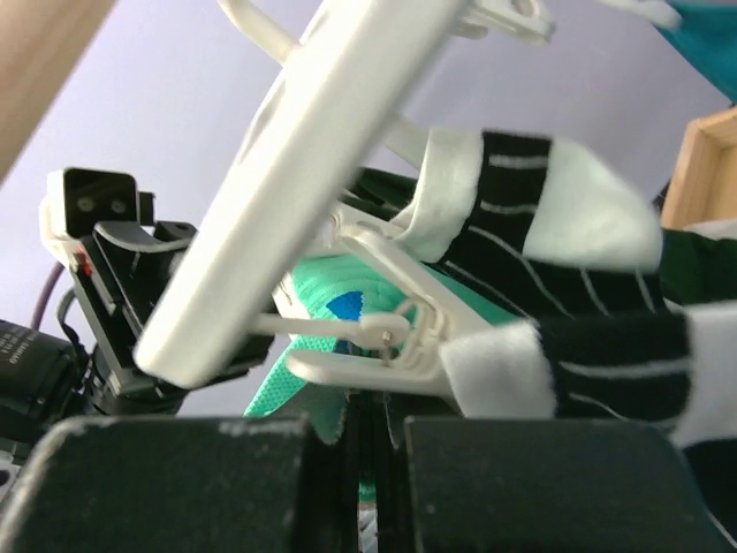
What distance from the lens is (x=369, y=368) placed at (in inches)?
3.87

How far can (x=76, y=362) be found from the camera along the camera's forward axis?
0.861 feet

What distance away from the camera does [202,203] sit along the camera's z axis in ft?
1.991

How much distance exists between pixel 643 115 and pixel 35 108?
0.662 metres

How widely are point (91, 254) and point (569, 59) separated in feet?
1.860

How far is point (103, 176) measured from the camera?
26.2 centimetres

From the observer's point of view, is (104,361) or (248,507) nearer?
(248,507)

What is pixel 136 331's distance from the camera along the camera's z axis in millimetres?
209

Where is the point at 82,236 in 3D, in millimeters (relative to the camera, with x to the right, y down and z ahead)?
(-165, -25, 253)

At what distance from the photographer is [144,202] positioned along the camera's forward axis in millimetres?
286

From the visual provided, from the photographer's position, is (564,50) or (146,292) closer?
(146,292)

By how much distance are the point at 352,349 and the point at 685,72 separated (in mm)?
675

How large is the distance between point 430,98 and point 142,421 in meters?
0.570

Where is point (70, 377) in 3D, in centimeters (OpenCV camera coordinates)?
(-17.5, 5.6, 25.9)

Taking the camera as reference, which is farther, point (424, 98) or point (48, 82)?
point (424, 98)

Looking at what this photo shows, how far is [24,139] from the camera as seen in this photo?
17.2cm

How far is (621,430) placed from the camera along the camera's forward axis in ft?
0.111
